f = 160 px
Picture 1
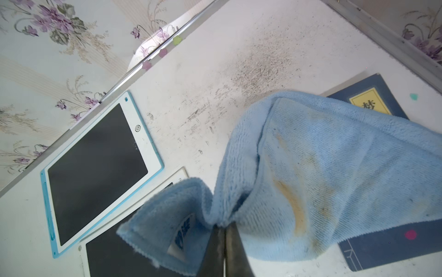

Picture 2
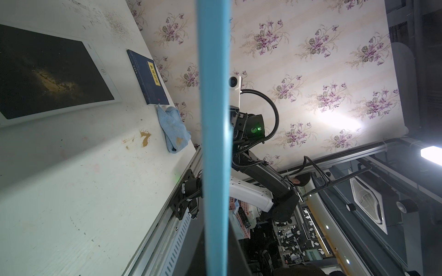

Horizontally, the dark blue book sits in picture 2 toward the left.
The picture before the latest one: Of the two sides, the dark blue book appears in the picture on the right.
